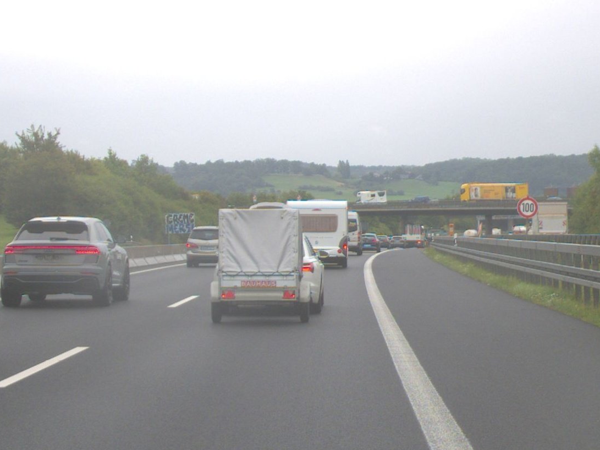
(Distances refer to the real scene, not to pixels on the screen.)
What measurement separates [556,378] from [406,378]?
1.49 m

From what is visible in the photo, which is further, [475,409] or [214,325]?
[214,325]

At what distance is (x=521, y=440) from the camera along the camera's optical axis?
13.3m

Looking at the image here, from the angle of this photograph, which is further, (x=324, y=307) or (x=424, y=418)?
(x=324, y=307)

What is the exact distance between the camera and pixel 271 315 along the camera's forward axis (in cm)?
2865

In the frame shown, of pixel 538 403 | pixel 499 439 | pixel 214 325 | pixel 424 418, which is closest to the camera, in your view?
pixel 499 439

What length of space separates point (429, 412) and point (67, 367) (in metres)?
5.88

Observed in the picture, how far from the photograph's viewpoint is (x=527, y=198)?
215 feet

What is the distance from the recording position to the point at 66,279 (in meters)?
34.6

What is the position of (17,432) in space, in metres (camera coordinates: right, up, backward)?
(-2.08, -1.52, -13.96)

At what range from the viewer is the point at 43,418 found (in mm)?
14642

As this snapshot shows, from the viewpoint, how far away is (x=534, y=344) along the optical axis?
960 inches

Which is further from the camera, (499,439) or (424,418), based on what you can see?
(424,418)

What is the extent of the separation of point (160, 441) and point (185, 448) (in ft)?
0.92

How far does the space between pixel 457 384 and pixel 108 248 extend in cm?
1758

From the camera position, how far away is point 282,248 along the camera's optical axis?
28627 mm

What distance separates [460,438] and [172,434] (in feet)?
6.91

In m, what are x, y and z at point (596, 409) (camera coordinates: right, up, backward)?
(2.49, -1.54, -15.77)

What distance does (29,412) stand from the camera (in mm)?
15498

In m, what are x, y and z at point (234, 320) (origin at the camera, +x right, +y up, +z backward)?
(-1.02, -1.48, -29.23)

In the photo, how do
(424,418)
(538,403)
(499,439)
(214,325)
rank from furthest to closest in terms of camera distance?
1. (214,325)
2. (538,403)
3. (424,418)
4. (499,439)

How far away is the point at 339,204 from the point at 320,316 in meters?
40.5

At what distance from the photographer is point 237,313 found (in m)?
29.5
